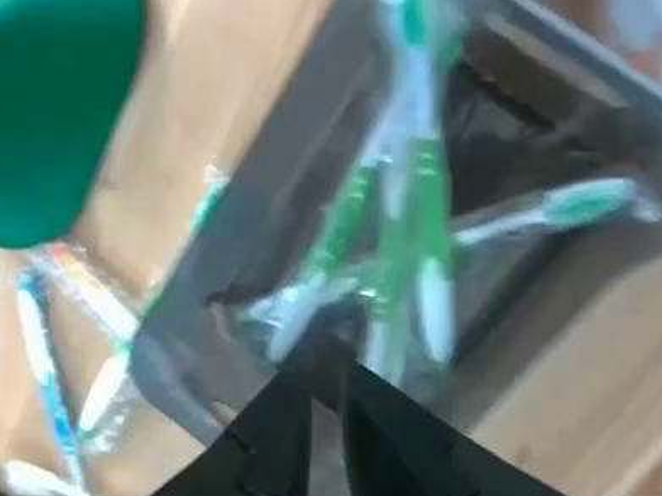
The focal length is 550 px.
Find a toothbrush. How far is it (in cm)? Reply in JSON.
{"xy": [27, 286], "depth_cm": 32.7}
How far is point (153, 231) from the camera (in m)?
0.304
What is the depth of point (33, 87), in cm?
26.7
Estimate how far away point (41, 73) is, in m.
0.265
